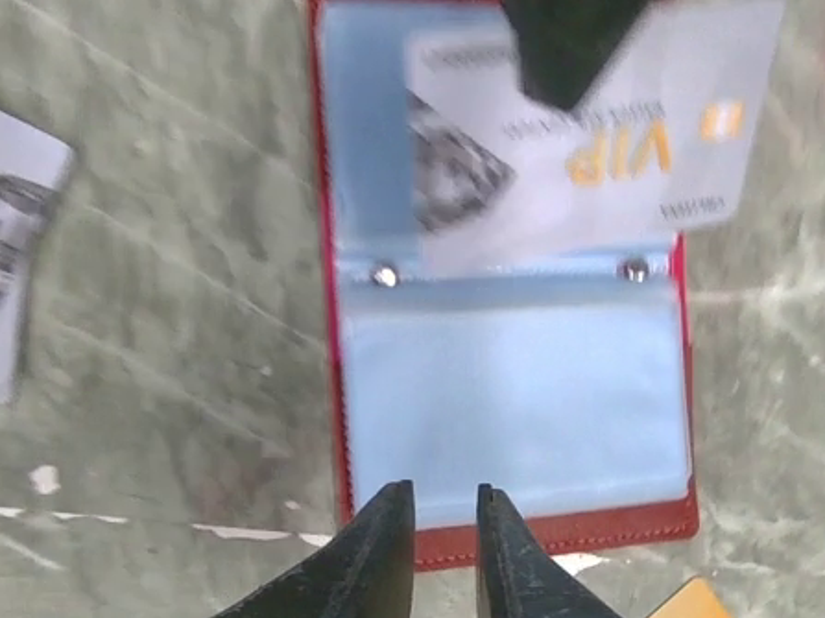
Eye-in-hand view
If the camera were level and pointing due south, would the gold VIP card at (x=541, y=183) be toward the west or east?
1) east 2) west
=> 2)
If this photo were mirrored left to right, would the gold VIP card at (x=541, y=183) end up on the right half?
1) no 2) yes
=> 1)
